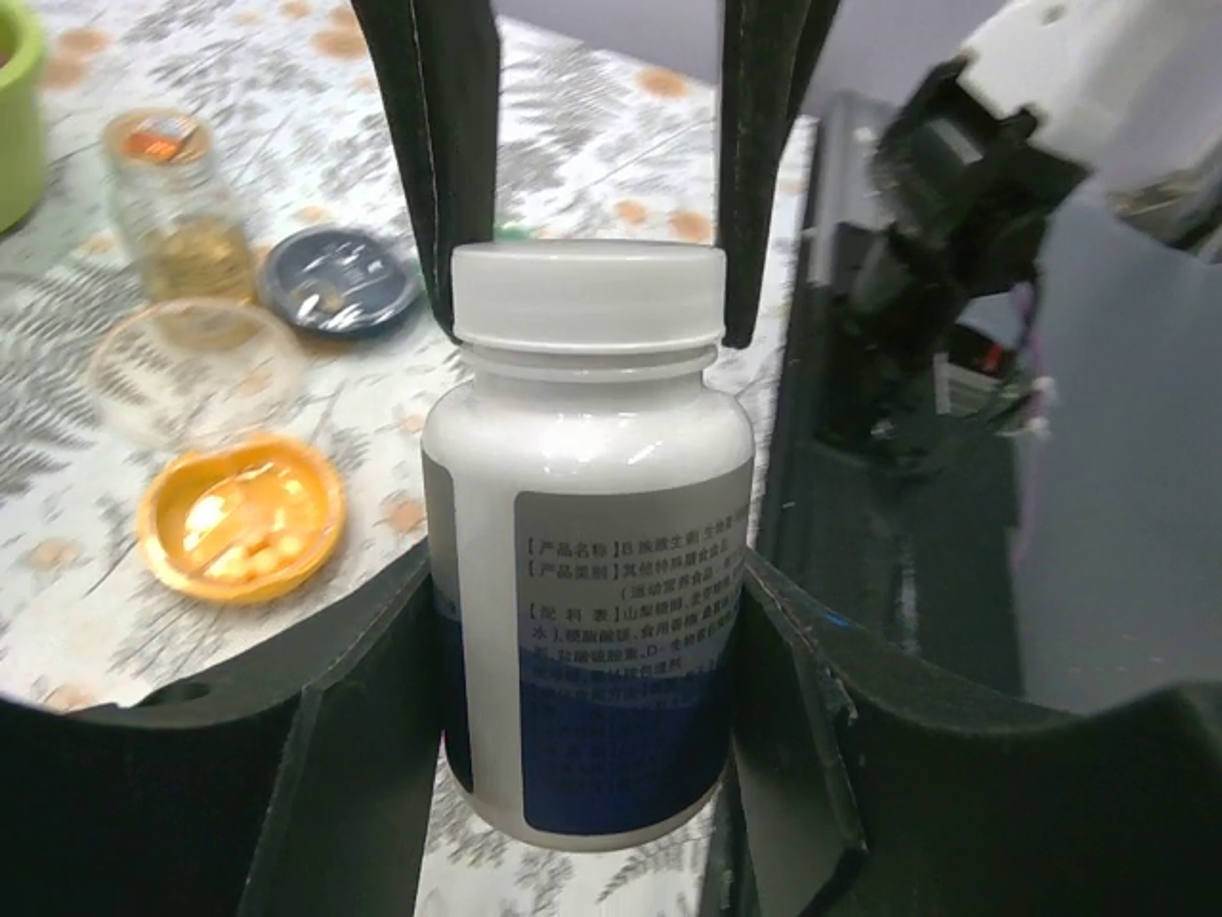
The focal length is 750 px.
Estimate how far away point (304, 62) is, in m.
0.506
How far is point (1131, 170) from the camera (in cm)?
60.6
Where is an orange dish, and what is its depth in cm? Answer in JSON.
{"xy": [239, 518], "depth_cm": 29.7}
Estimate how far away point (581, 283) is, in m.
0.090
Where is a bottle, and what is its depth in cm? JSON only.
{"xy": [589, 575], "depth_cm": 9.6}
